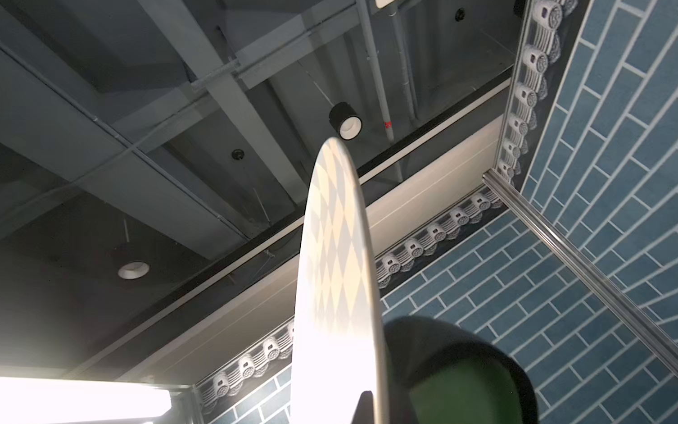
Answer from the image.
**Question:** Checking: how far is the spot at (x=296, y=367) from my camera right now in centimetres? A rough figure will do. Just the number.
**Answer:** 24

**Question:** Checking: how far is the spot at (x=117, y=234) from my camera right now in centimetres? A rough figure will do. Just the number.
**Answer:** 200

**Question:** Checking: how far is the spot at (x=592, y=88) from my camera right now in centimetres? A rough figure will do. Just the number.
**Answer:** 45

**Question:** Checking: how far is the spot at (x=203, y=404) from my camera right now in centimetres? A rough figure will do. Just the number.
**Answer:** 79

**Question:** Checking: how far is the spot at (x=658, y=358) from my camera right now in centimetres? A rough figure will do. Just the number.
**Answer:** 55

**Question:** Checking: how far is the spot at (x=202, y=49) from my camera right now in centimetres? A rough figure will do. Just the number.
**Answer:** 143

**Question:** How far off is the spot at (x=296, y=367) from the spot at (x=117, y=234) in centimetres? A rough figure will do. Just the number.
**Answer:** 218

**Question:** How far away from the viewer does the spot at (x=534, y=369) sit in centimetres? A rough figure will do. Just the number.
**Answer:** 61

